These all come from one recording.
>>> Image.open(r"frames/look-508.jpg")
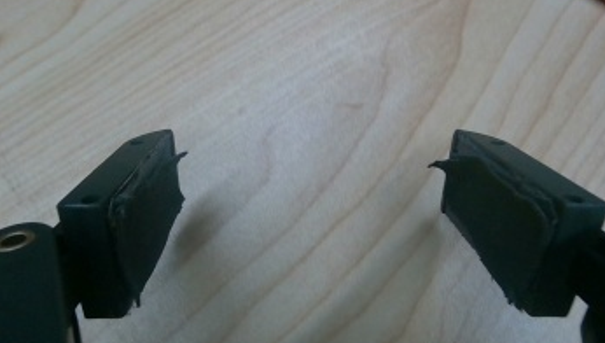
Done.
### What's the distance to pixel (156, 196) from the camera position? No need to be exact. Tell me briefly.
It's about 0.08 m away.

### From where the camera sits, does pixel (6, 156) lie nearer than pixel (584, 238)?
Nope

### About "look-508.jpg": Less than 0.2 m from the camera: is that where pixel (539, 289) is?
Yep

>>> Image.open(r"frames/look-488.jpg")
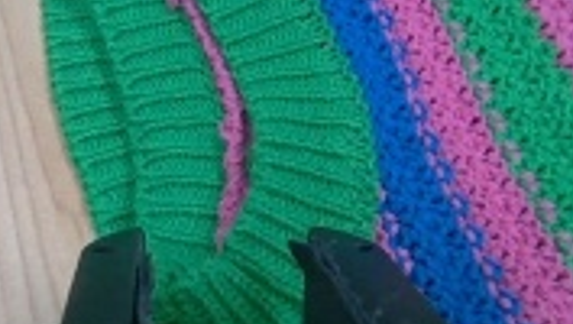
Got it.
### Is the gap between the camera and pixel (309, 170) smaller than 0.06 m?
Nope

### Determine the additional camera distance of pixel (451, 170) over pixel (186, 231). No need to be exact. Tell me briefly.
Pixel (451, 170) sits 0.02 m further back.

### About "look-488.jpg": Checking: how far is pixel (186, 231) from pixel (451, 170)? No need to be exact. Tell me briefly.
It comes to 0.05 m.

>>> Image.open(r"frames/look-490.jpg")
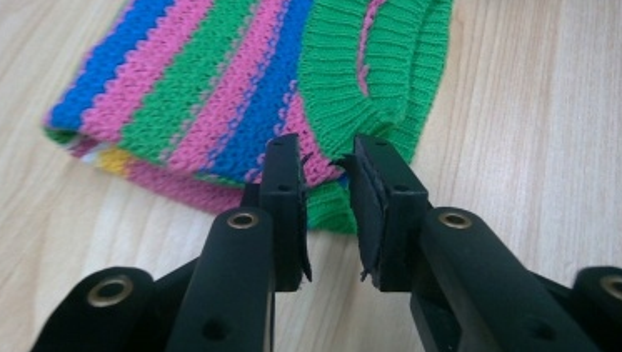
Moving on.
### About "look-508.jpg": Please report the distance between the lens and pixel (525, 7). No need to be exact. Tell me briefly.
Its depth is about 0.15 m.

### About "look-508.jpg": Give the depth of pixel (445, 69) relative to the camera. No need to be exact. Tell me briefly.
Its depth is about 0.13 m.

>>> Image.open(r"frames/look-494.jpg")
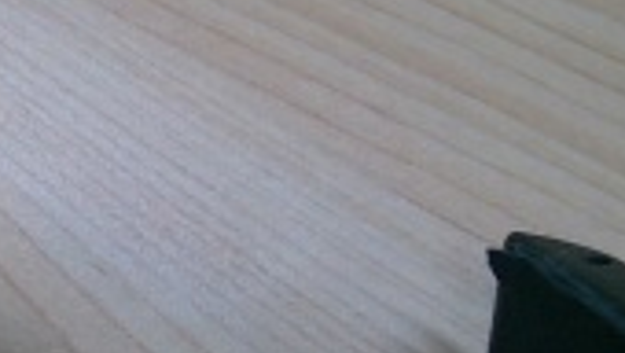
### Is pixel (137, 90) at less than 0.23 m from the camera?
Yep

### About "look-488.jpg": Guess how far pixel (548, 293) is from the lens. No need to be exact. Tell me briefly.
It's roughly 0.13 m from the lens.

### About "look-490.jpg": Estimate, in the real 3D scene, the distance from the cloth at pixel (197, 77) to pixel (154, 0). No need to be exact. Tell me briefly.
Just about 0.04 m.

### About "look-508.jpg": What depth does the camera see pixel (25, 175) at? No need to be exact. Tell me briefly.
I'd estimate 0.11 m.

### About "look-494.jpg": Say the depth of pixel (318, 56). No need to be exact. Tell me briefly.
Around 0.14 m.

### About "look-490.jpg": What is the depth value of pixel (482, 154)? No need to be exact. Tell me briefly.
About 0.13 m from the camera.

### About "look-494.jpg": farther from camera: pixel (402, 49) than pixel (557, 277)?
Yep

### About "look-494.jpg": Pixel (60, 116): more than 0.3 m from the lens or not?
Nope

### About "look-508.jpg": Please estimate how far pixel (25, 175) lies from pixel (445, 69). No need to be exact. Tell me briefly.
Around 0.14 m, point to point.

